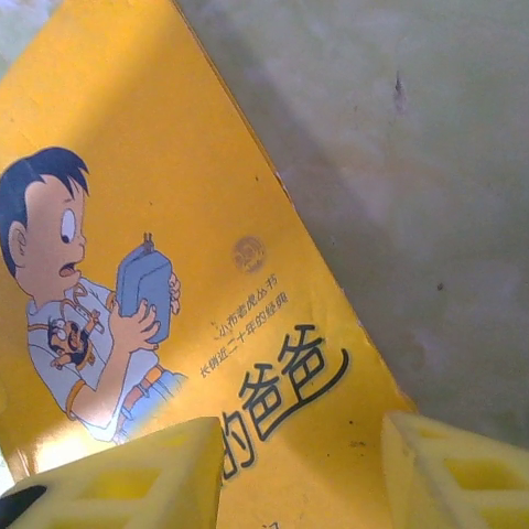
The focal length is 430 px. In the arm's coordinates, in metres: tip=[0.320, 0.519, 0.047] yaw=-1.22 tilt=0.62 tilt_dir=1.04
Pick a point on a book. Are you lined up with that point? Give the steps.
Book: at (159, 220)
Spot straight below the gripper: (323, 414)
Offset right in the image ~ -0.049 m
Offset up in the image ~ 0.051 m
Image right, in the arm's axes = (cos(yaw), sin(yaw)) = (cos(-1.22), sin(-1.22)) = (0.344, -0.939)
Image up, in the arm's axes = (-sin(yaw), cos(yaw)) = (0.939, 0.344)
Move = offset right * image right + offset up * image up = -0.049 * (0.344, -0.939) + 0.051 * (0.939, 0.344) = (0.031, 0.064) m
Goal = tip + move = (0.320, 0.519) + (0.031, 0.064) = (0.351, 0.583) m
Length of the move = sqrt(0.031**2 + 0.064**2) = 0.071 m
Lined up (within 0.02 m)? 0.071 >= 0.02, so no
